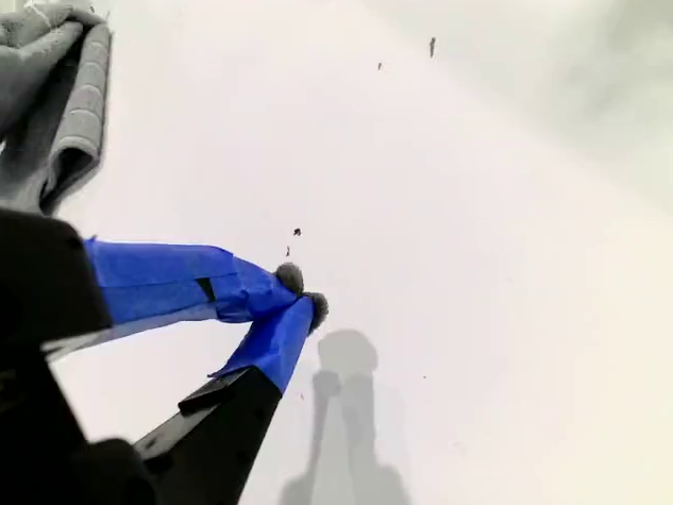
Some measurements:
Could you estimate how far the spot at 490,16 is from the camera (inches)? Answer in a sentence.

The camera is separated from the spot at 490,16 by 7.2 in.

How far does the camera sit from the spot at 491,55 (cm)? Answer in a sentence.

In this image, the depth of the spot at 491,55 is roughly 17.6 cm.

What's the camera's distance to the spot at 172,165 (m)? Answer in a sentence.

The camera sees the spot at 172,165 at a depth of 0.256 m.

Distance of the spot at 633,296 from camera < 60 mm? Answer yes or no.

no

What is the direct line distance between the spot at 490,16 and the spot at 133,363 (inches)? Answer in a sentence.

The Euclidean distance from the spot at 490,16 to the spot at 133,363 measures 7.9 in.

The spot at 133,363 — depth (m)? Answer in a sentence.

In camera coordinates, the spot at 133,363 has a depth of 0.207 m.

